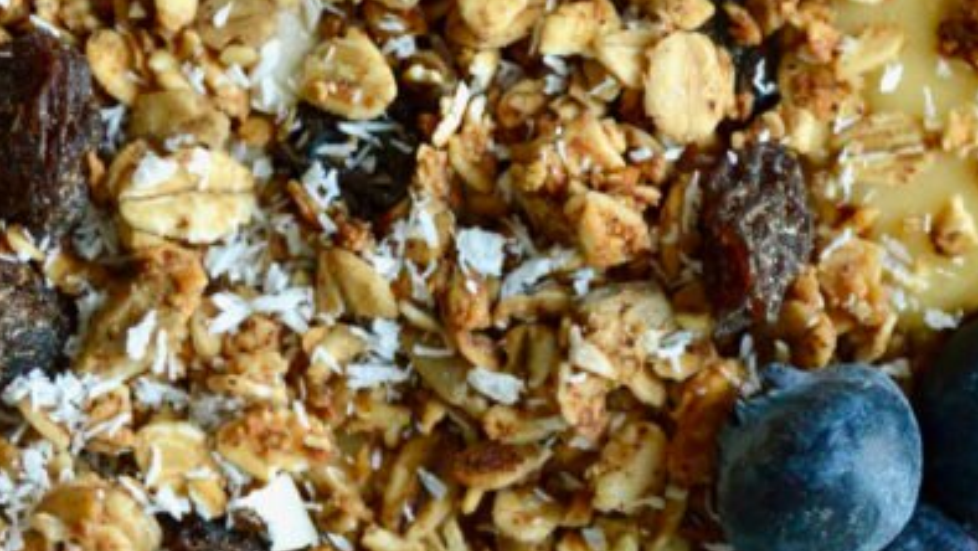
Question: The raisin at x=28, y=127 is how far from the camera? [centimetres]
Answer: 27.5 cm

Question: How far away does point x=865, y=40 sit from the point where this was shot? [centimetres]
Answer: 28.8 cm

Question: how far the raisin at x=28, y=127 from point x=837, y=487
[centimetres]
Answer: 6.1 cm

Question: Could you estimate how far point x=790, y=301 is from the camera? [centimetres]
Answer: 28.4 cm

Question: What is the depth value of point x=837, y=487? [centimetres]
Answer: 27.4 cm

Question: Taking 60 cm as the threshold, is point x=60, y=172 beyond it from the camera? Write 1 for yes and 0 for no.
Answer: 0

Question: What's the as-the-crow-flies distance from point x=865, y=40 to point x=790, y=301? [centimetres]
Answer: 2.0 cm

